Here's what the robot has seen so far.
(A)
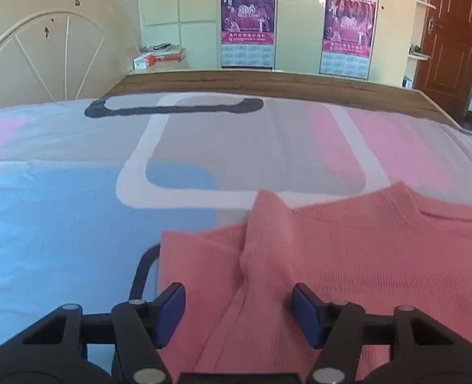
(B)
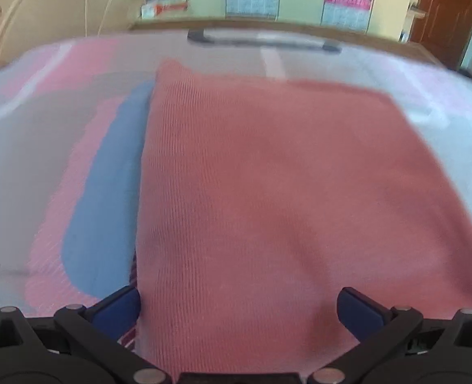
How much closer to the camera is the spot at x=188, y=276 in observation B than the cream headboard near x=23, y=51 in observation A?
678 mm.
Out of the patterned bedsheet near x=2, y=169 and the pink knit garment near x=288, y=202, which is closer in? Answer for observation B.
The pink knit garment.
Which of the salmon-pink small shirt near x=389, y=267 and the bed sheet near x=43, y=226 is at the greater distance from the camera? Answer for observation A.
The bed sheet.
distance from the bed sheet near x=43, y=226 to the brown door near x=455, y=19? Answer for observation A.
Around 3443 mm.
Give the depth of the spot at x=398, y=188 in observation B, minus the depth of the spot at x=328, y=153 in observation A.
-114 mm.
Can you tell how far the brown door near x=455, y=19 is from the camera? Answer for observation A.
Around 2034 mm.
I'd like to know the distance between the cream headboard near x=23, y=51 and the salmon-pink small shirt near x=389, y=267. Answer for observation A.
Around 1203 mm.
